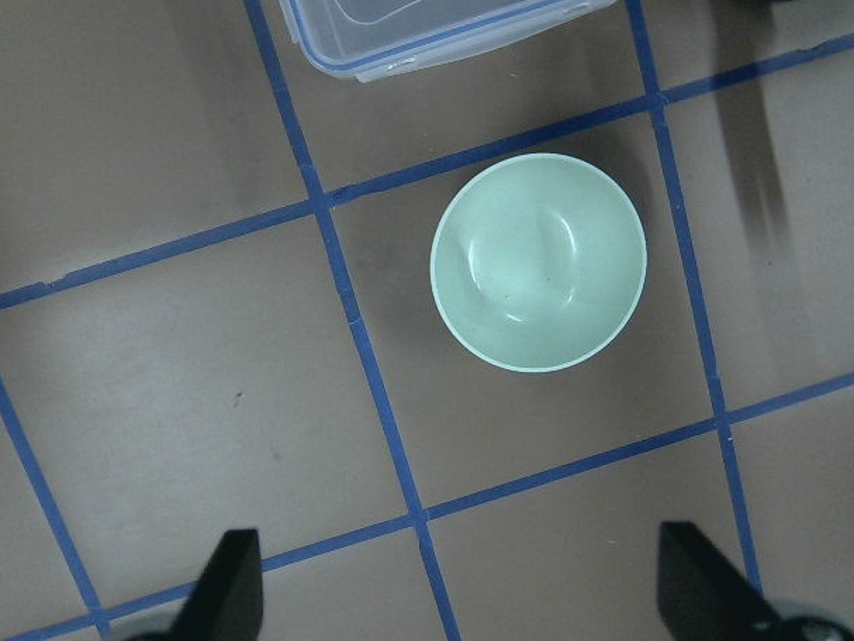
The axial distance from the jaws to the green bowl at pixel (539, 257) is 298mm.
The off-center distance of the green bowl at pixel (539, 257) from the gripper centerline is 78mm right.
